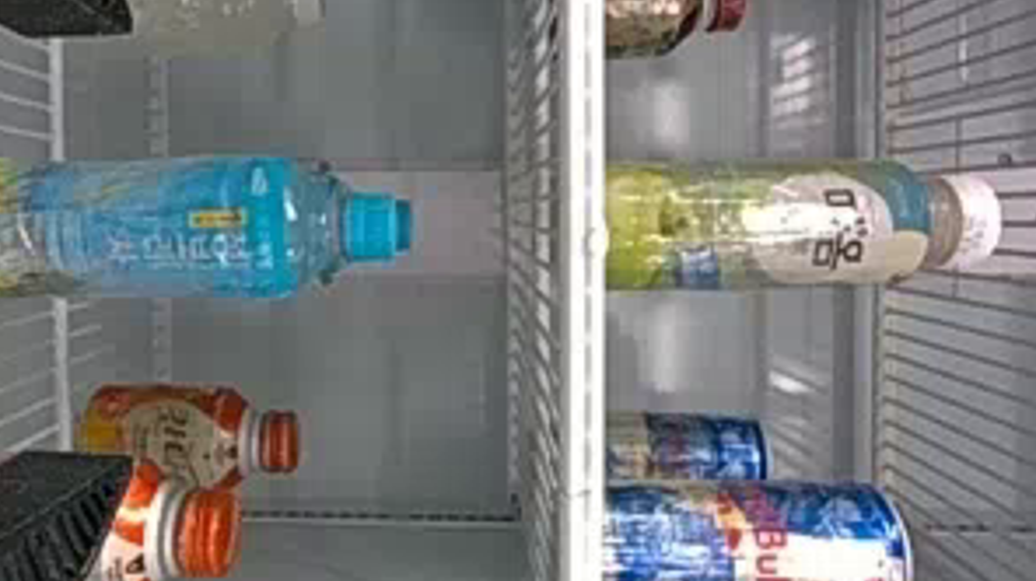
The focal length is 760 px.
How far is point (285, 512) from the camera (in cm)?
61.1
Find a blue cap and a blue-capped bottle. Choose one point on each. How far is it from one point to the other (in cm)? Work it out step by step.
Blue cap: at (372, 211), depth ≈ 33.5 cm
Blue-capped bottle: at (197, 225), depth ≈ 32.2 cm
Difference in the image plane ≈ 7.4 cm
Depth difference = 33.5 - 32.2 = 1.3 cm
Total distance = sqrt(difference in the image plane^2 + depth difference^2) = sqrt(7.4^2 + 1.3^2) = 7.5 cm
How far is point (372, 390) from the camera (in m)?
0.626
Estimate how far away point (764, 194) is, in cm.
31.4
